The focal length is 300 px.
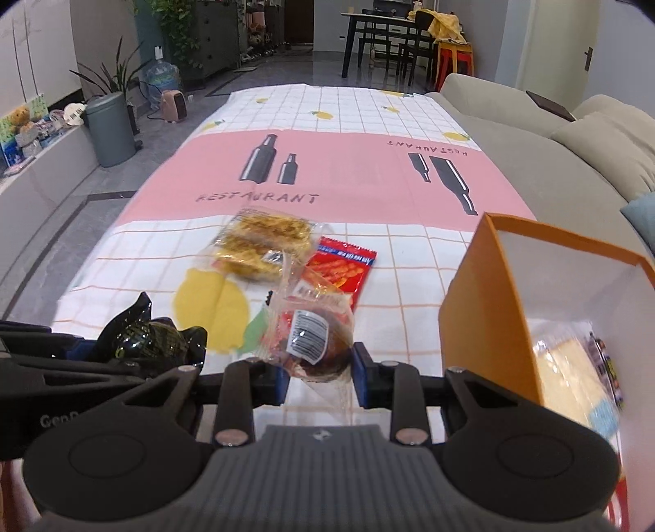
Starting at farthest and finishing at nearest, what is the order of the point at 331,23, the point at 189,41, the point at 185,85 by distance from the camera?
the point at 331,23, the point at 185,85, the point at 189,41

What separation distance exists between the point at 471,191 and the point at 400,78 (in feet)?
11.00

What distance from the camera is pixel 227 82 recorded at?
255.1cm

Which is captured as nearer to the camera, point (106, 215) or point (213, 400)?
point (213, 400)

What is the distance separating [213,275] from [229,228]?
0.05 metres

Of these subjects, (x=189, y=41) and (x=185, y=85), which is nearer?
(x=189, y=41)

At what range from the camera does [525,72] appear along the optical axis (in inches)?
64.38

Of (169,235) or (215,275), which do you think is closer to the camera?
(215,275)

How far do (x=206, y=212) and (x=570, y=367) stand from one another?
0.43 m

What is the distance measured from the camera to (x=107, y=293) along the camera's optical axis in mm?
275

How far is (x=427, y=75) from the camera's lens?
2745 millimetres

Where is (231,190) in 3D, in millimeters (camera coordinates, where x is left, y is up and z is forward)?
(123, 118, 397)

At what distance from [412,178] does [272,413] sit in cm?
37.7

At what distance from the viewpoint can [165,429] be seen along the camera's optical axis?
0.177 ft

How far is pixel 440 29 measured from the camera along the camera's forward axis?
6.290ft

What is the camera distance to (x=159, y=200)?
0.39 m

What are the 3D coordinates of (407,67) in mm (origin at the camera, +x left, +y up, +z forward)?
(-1016, 2504, 2964)

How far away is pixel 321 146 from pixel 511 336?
455mm

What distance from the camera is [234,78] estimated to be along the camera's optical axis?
2.68 m

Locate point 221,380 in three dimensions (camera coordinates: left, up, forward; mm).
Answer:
(30, -31, 83)

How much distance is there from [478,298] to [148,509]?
0.656 feet

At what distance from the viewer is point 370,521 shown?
0.115 ft

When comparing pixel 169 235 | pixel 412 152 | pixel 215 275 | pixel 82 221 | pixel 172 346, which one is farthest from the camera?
pixel 82 221
